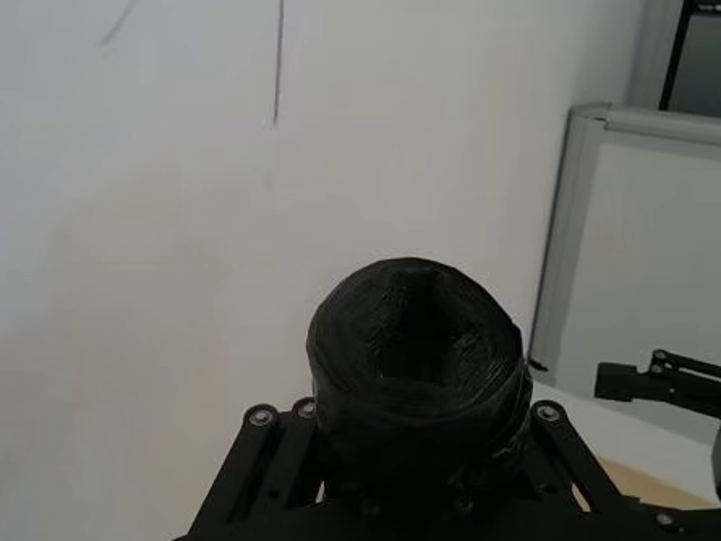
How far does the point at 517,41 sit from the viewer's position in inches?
18.78

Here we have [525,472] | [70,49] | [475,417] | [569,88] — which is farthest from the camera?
[569,88]

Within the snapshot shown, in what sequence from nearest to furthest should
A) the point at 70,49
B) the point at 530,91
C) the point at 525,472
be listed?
the point at 525,472, the point at 70,49, the point at 530,91

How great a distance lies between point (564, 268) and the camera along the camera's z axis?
0.726 metres

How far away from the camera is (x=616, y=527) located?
0.105m

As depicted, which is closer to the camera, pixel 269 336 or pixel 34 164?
pixel 34 164

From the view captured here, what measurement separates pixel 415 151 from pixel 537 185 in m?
0.281

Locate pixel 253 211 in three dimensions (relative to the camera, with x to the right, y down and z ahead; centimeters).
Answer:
(-4.6, -2.5, 28.0)

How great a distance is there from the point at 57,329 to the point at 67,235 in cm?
3.2

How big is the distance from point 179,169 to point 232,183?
0.097 feet

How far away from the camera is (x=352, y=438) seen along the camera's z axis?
11.6cm

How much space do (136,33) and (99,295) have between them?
0.087m

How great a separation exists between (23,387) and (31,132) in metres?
0.080

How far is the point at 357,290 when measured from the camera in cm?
13.3

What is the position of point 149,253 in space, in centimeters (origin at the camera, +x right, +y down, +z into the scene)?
(-7.7, -0.6, 23.8)

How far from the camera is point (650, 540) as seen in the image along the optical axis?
0.103 meters

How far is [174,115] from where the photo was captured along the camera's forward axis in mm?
228

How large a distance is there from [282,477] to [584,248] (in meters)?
0.639

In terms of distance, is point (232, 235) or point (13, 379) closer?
point (13, 379)

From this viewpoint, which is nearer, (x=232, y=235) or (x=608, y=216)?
(x=232, y=235)

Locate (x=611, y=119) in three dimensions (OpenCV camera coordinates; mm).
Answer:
(255, -153, 644)

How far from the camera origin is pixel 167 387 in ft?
0.872

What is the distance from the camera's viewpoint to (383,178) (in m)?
0.368
